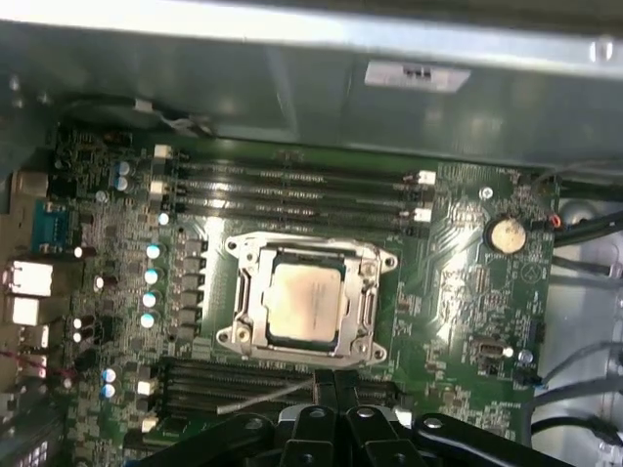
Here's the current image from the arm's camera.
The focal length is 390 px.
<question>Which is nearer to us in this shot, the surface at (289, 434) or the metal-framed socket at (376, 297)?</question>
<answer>The surface at (289, 434)</answer>
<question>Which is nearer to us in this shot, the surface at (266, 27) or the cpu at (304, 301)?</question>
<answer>The surface at (266, 27)</answer>
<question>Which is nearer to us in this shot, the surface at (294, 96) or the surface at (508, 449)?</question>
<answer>The surface at (508, 449)</answer>
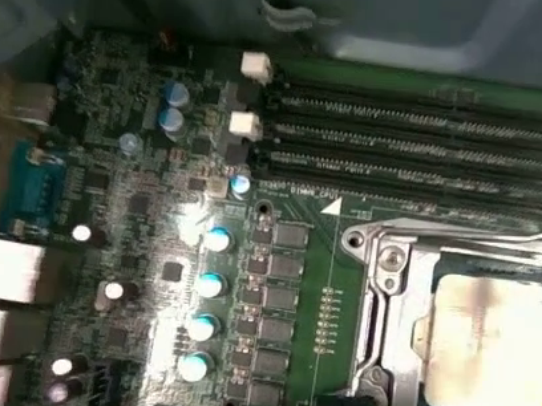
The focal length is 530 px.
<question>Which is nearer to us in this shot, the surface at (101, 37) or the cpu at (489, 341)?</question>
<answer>The cpu at (489, 341)</answer>
